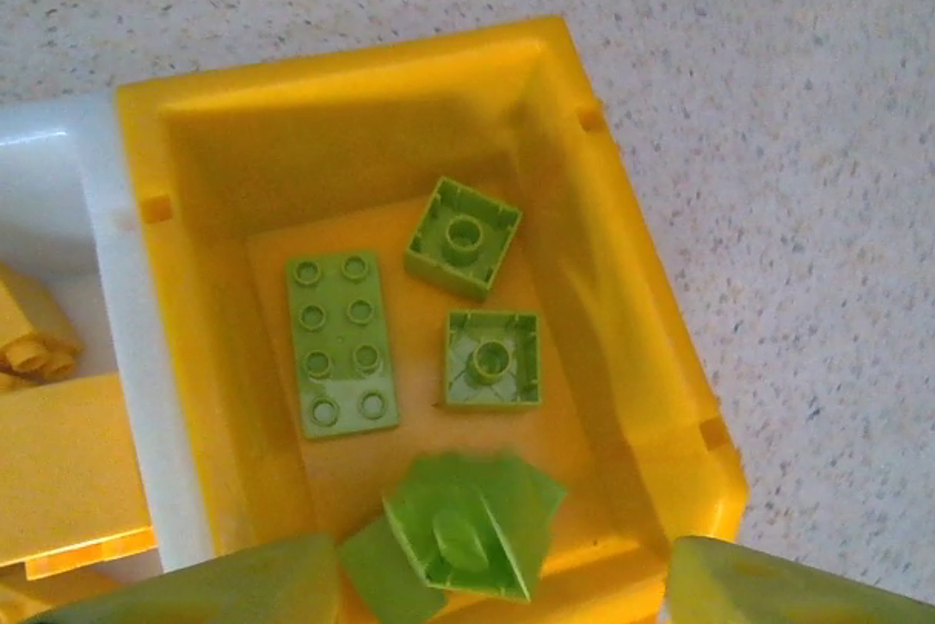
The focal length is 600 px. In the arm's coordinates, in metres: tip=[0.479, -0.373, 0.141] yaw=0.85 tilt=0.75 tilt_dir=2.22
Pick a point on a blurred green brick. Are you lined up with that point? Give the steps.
Blurred green brick: at (464, 529)
Where the gripper would land if it went straight down: (454, 539)
Gap right in the picture ≈ 0.003 m
Gap up in the picture ≈ 0.003 m
Picture right, in the arm's axes = (cos(yaw), sin(yaw)) = (cos(0.85), sin(0.85)) = (0.660, 0.751)
Picture up, in the arm's axes = (-sin(yaw), cos(yaw)) = (-0.751, 0.660)
Move = gap right × picture right + gap up × picture up = 0.003 × (0.660, 0.751) + 0.003 × (-0.751, 0.660) = (0.000, 0.004) m
New position = tip + move = (0.479, -0.373) + (0.000, 0.004) = (0.479, -0.369) m
Length of the move = √(0.000² + 0.004²) = 0.004 m
Lined up (within 0.02 m)? 0.004 < 0.02, so yes
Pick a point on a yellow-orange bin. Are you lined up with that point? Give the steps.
Yellow-orange bin: at (356, 73)
Where the gripper would land if it went straight down: (454, 539)
Gap right in the picture ≈ -0.031 m
Gap up in the picture ≈ 0.117 m
Picture right, in the arm's axes = (cos(yaw), sin(yaw)) = (cos(0.85), sin(0.85)) = (0.660, 0.751)
Picture up, in the arm's axes = (-sin(yaw), cos(yaw)) = (-0.751, 0.660)
Move = gap right × picture right + gap up × picture up = -0.031 × (0.660, 0.751) + 0.117 × (-0.751, 0.660) = (-0.108, 0.054) m
New position = tip + move = (0.479, -0.373) + (-0.108, 0.054) = (0.371, -0.319) m
Length of the move = √((-0.108)² + 0.054²) = 0.121 m
Lined up (within 0.02 m)? 0.121 ≥ 0.02, so no
